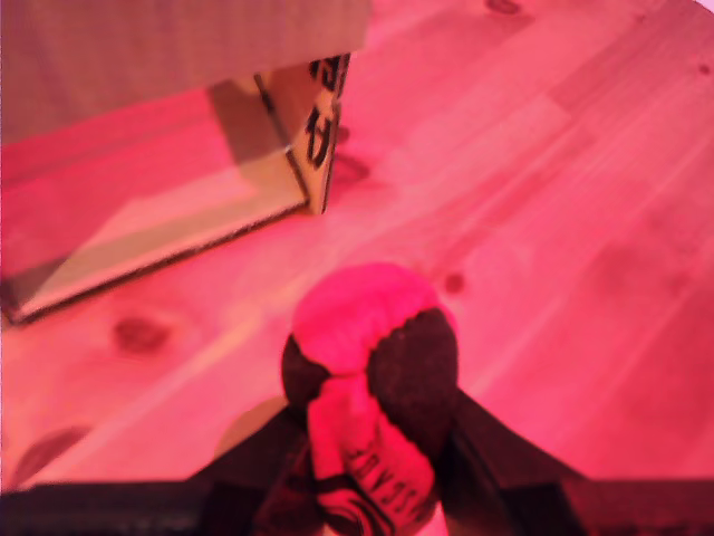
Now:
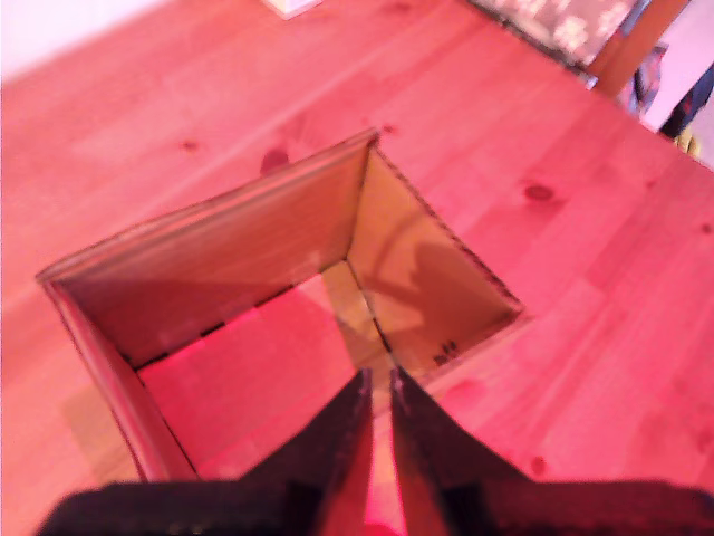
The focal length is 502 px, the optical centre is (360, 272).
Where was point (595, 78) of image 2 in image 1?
out of view
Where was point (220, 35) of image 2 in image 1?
out of view
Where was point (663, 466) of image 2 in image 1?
[622, 304]
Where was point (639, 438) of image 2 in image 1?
[594, 269]
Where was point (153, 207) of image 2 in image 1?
out of view
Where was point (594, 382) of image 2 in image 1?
[543, 203]
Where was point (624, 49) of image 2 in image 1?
out of view
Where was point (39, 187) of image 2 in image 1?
out of view
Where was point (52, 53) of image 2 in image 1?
out of view
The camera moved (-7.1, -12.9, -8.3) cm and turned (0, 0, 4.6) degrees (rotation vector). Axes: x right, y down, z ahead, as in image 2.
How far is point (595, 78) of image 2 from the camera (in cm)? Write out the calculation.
Match in image 1: out of view, so can't triangulate
Depth by eye ~ 54.6 cm
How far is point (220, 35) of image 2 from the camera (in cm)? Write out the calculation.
Match in image 1: out of view, so can't triangulate
Depth by eye ~ 48.5 cm
